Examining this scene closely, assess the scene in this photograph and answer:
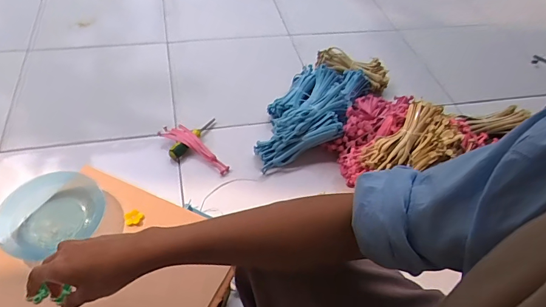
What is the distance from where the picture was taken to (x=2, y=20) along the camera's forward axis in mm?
1374

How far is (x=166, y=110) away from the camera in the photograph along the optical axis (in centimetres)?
191.7

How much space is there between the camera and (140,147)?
2.987 ft

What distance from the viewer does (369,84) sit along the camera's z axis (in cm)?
105.5

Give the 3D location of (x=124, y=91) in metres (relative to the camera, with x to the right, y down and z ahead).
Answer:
(-0.667, -0.279, 1.768)

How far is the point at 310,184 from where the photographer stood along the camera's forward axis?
2.982 feet

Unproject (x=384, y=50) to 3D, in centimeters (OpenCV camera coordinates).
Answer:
(38.2, -35.2, 134.6)

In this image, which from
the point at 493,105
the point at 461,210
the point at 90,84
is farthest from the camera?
the point at 90,84

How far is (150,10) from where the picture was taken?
140.6cm

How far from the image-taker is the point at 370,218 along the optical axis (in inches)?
12.93

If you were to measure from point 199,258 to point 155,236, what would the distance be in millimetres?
46

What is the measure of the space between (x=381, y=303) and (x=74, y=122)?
1839mm

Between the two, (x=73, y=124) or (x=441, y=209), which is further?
(x=73, y=124)

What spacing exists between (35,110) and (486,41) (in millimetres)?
1893

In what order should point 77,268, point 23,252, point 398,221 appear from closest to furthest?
point 398,221 < point 77,268 < point 23,252

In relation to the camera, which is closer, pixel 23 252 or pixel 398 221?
pixel 398 221

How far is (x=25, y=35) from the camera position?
55.75 inches

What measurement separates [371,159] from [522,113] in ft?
1.37

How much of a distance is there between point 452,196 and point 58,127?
1.97m

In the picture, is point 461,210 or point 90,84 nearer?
point 461,210

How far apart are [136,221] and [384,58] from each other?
1.10 metres

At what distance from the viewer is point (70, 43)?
4.863ft

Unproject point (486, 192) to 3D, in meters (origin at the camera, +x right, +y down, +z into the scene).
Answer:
(0.137, 0.025, 0.253)
